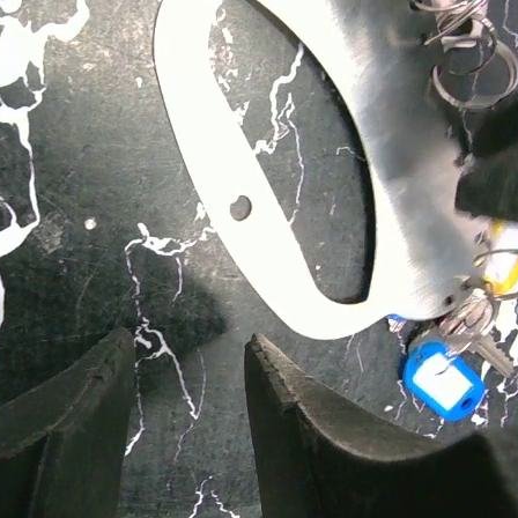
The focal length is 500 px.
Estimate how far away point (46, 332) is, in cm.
14.2
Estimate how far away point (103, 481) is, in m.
0.102
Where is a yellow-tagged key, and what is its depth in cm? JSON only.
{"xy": [504, 276], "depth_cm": 19.2}
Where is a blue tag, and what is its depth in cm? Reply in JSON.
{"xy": [443, 380], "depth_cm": 19.4}
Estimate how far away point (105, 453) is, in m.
0.103
